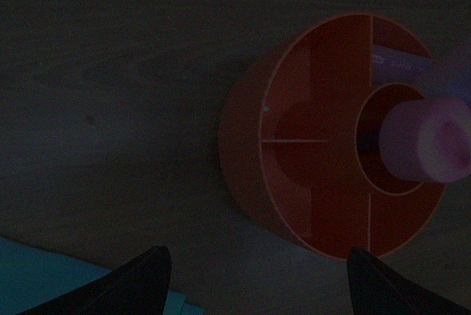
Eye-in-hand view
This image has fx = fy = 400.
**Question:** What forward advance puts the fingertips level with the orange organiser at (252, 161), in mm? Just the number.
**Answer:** 78

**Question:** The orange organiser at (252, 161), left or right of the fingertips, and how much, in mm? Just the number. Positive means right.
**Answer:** -6

